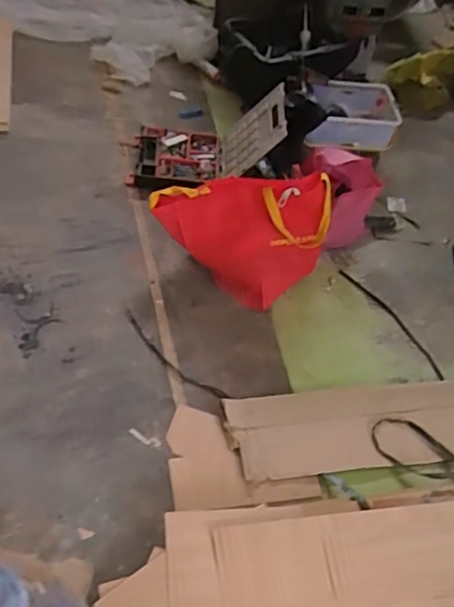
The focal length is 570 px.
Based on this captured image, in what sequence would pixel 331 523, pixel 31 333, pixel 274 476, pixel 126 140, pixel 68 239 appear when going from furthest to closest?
pixel 126 140 > pixel 68 239 > pixel 31 333 > pixel 274 476 > pixel 331 523

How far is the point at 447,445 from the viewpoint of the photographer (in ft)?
5.019

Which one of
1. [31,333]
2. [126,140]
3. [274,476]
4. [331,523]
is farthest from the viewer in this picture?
[126,140]

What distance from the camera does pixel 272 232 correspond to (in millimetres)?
1678

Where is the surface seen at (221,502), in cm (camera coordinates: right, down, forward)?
(-1.5, 49.4, 136.8)

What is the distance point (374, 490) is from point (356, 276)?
0.690m

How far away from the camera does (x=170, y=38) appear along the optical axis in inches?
87.68

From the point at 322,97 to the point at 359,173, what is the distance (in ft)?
1.248

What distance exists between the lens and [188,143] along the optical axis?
2.009 m

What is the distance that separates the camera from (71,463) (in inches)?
53.65

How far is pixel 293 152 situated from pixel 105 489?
46.26 inches

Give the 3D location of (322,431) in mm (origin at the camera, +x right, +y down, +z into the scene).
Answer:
(258, 346, 1510)

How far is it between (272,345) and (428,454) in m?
0.518

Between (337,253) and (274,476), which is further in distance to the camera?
(337,253)

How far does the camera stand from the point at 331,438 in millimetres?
1497

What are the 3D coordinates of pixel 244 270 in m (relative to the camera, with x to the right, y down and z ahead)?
(0.052, -0.093, 1.722)

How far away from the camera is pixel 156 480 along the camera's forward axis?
1386mm

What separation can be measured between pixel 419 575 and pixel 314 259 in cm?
90.0

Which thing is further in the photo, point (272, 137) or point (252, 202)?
point (272, 137)

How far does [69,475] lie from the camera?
4.414ft

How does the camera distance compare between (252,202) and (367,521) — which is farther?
(252,202)

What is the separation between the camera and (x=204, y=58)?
2291 mm

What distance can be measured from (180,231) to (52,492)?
0.811 m
